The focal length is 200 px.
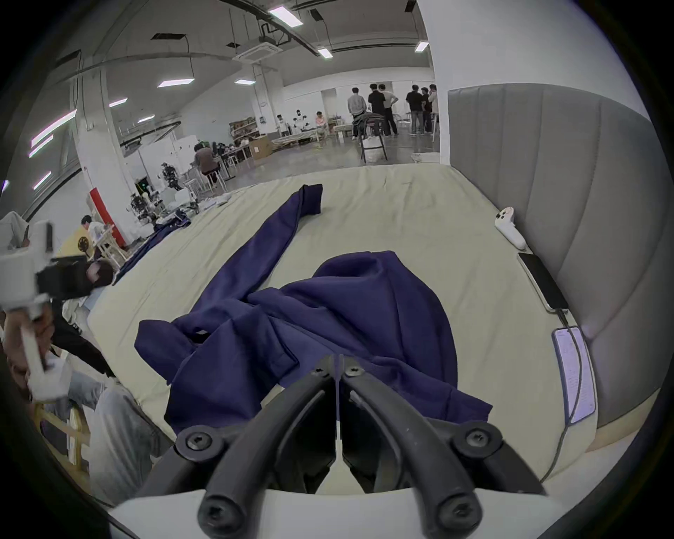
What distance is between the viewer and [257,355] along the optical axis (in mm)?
219

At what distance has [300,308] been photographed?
26.1 centimetres

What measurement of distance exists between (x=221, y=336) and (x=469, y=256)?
443 mm

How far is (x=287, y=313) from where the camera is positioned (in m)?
0.262

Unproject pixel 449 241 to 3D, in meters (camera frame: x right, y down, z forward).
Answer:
(0.243, -0.062, 0.384)

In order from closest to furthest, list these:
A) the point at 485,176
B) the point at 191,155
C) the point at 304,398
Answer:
the point at 304,398, the point at 485,176, the point at 191,155

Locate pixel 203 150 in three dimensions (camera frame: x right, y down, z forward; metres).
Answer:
(-2.903, -2.600, 3.170)

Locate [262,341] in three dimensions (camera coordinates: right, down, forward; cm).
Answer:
(-9.2, 8.8, 22.6)

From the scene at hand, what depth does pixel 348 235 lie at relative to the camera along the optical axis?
0.462 metres

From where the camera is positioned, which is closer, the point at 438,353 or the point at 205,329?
the point at 438,353

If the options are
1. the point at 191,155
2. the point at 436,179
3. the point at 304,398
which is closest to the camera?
the point at 304,398

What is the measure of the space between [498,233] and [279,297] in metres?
0.498

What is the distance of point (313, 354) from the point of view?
0.686ft

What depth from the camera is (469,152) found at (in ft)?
1.818

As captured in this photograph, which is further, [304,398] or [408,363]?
[408,363]

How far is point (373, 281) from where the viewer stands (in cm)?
26.1

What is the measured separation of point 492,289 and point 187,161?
20.179ft

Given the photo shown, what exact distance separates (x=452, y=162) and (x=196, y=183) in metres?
5.228

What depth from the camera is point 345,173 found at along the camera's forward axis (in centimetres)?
85.9

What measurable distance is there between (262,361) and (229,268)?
0.963 ft

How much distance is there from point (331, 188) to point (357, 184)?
3.94 inches

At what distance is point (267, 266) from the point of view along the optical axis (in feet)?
1.368

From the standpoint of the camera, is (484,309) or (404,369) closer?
(404,369)
